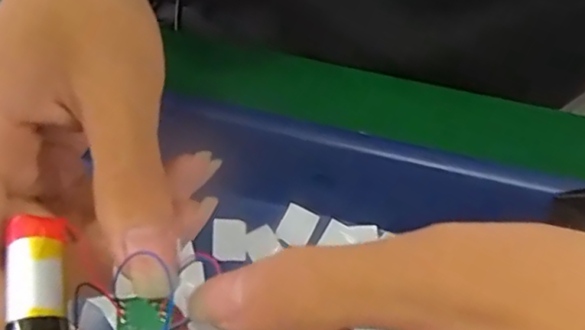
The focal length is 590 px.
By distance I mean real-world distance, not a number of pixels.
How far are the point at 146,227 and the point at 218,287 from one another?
0.024 m

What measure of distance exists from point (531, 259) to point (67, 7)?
0.137m

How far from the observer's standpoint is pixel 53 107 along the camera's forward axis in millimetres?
160

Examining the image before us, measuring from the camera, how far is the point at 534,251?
0.426 feet

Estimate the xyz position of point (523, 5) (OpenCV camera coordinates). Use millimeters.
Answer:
(93, -65, 262)

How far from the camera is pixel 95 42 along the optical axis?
0.541 ft

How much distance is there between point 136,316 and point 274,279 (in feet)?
0.146

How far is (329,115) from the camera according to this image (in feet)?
1.110

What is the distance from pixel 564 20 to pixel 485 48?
33 mm

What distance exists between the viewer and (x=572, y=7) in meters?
0.260

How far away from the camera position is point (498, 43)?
0.283 metres

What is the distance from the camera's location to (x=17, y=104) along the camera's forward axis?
0.149 metres

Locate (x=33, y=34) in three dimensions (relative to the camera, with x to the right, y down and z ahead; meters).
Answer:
(-0.073, -0.037, 0.159)

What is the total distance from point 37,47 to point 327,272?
0.329 feet

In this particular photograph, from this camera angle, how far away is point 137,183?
0.494 feet

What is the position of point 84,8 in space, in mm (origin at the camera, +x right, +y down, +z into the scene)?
(-62, -46, 168)

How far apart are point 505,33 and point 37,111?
20.7 cm

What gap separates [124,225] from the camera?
146 millimetres
